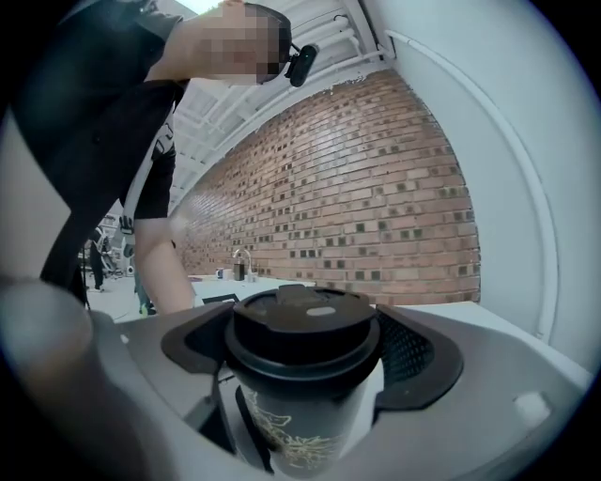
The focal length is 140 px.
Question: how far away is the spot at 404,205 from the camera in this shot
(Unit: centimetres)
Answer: around 59.0 cm

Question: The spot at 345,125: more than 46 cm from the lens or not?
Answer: yes

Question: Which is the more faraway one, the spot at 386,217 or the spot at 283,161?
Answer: the spot at 283,161

